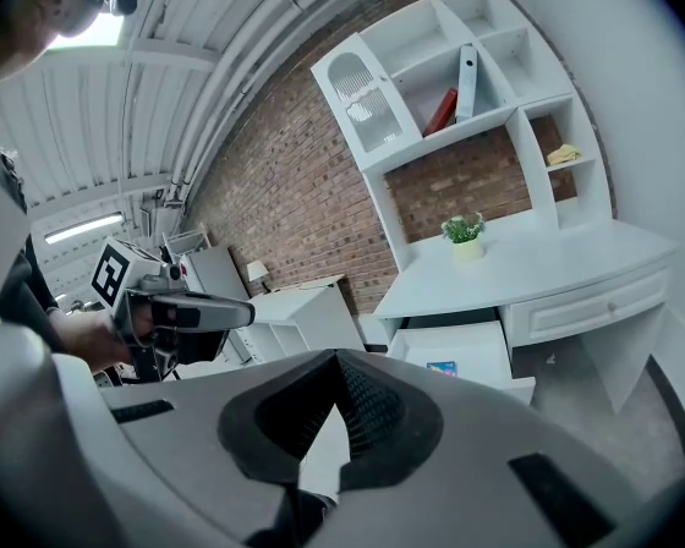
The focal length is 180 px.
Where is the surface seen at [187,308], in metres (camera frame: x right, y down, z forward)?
(-0.149, 0.036, 0.145)

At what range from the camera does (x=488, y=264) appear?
55.8 cm

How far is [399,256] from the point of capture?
2.885 feet

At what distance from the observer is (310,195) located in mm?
1319

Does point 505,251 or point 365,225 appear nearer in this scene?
point 505,251

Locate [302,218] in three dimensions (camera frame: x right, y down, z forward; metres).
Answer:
(-0.326, -0.456, 1.443)

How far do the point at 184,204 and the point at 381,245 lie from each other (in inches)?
131.86

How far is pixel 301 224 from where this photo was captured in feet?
4.829

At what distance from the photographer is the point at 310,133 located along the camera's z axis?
110.6 centimetres

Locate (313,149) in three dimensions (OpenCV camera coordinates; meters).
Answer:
(-0.204, -0.891, 1.148)

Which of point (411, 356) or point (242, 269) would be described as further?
point (242, 269)

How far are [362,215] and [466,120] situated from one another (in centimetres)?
80.0

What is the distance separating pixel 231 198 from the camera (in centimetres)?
184.9

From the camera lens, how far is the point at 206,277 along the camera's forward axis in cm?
191.4

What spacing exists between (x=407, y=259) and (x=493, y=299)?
0.609 metres

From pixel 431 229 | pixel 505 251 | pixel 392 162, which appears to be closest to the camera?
pixel 505 251

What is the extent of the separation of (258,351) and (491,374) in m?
1.764

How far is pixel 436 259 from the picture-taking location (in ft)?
2.739

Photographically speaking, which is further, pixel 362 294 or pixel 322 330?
pixel 362 294

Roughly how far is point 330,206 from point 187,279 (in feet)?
6.797

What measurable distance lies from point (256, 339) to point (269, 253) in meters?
0.865

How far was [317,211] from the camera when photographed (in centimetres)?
134.5

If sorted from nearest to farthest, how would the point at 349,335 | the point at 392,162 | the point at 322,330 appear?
the point at 392,162, the point at 322,330, the point at 349,335
